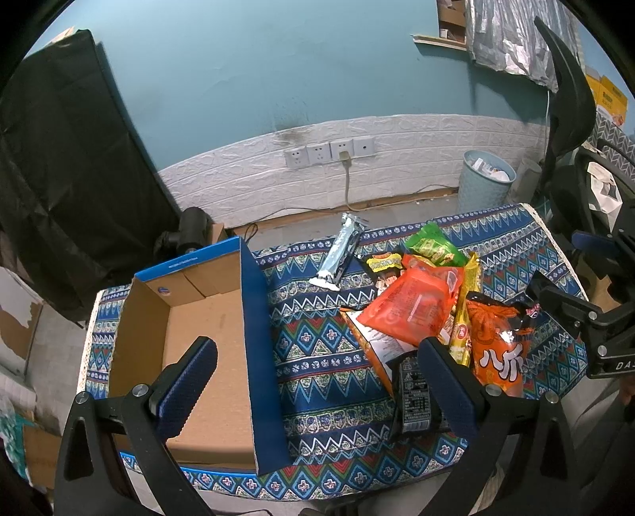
Question: The empty blue cardboard box at pixel (222, 390) — depth (cm)? Answer in a sentence.
Answer: That's 31.2 cm.

Question: Tell me the distance between the camera and pixel (333, 333). Report lengths in cm. Answer in a sentence.
Answer: I'd estimate 33.7 cm.

Question: Quick one: depth of pixel (265, 226) (cm)? Answer in a sentence.
Answer: Its depth is about 105.3 cm.

Question: Need depth of pixel (201, 91) from the camera. Report lengths in cm. Tell me briefly.
Answer: Around 56.8 cm.

Question: From this vantage point, how far off is pixel (378, 259) (cm)? Tell me briefly.
Answer: Roughly 37.0 cm from the viewpoint.

Question: What depth would a depth sensor at the camera report for pixel (375, 195) (cm)? Tell me briefly.
Answer: Depth: 100.0 cm.

Question: Check: pixel (290, 126) nearer than 100 cm to camera? Yes or no?
Answer: Yes

